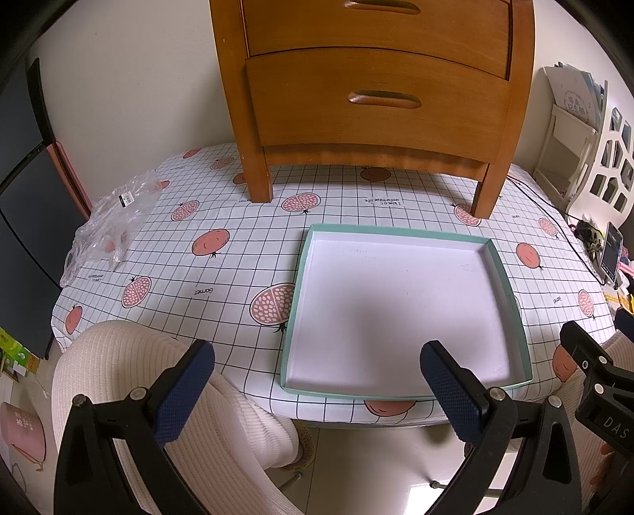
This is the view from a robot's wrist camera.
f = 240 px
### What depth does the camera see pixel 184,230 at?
42.4cm

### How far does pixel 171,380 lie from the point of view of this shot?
7.2cm

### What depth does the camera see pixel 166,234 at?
42.3cm

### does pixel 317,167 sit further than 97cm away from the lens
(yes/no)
no

